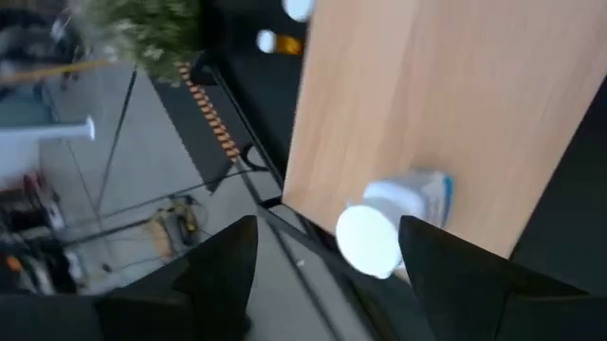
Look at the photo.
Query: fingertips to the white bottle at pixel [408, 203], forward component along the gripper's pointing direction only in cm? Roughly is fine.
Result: Around 5 cm forward.
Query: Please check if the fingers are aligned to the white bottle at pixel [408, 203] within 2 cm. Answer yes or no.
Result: no
